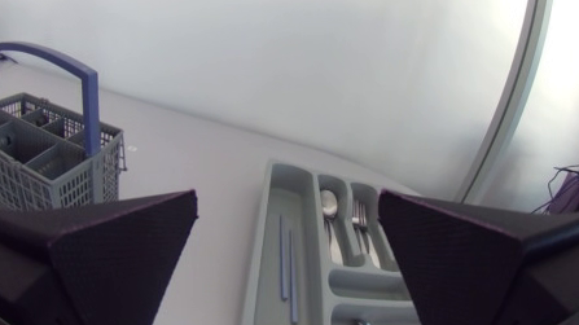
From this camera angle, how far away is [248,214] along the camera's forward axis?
0.469 meters

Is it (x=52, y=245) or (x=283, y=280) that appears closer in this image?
(x=52, y=245)

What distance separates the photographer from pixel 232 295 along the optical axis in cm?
31.7

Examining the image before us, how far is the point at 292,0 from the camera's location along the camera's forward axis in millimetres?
659

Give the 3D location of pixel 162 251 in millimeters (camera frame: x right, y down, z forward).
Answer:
(-37, 28, 80)

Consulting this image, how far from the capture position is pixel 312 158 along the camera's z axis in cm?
74.4

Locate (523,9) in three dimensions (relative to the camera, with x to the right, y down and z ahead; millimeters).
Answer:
(787, -472, 644)

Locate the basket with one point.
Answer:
(36, 150)

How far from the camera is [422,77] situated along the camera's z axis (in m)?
0.749

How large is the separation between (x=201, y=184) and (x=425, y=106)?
0.652 m

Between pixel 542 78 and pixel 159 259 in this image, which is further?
pixel 542 78

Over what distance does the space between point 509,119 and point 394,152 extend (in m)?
0.366

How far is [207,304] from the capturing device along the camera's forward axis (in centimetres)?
29.4

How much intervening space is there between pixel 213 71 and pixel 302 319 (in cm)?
63.5

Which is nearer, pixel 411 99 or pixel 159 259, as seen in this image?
pixel 159 259

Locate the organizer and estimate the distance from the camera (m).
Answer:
[258, 254], 0.333 m

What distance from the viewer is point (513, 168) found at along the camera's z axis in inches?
34.70

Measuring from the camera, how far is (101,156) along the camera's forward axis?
0.284 meters

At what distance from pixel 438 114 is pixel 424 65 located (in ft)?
0.526
